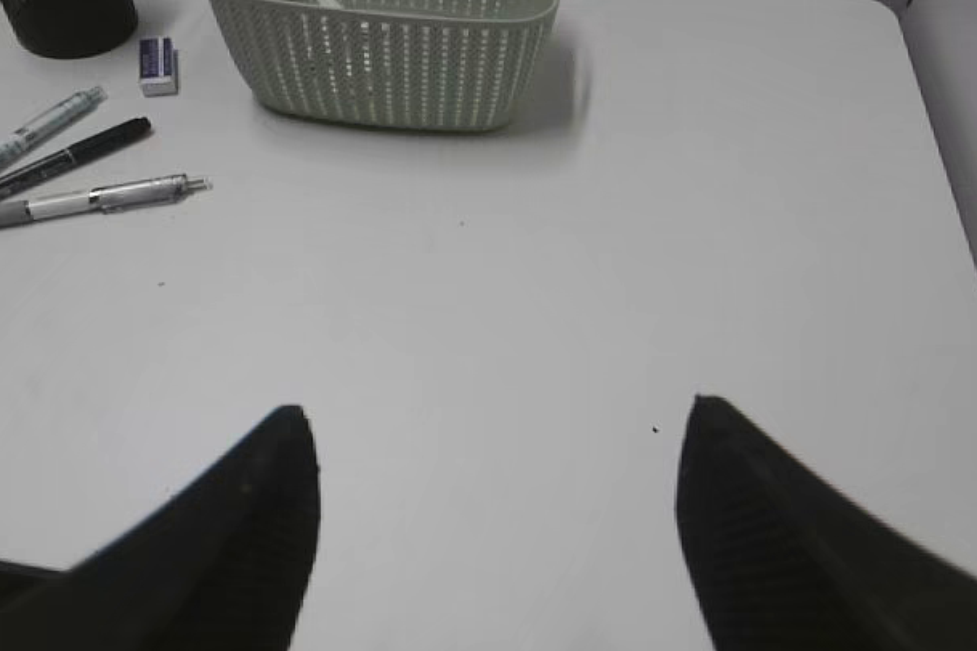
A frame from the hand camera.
Query: Which way does the pens @ [95, 199] need to move, left or right, to be horizontally centred in the photo?
Result: Right.
Query: To place the basket @ [389, 34] at the pens @ [95, 199], which direction across the image would it travel, left or right?
Result: Left.
Query: which way vertically in the image should the gripper go to back away from the basket @ [389, 34], down or up?
Result: Down.
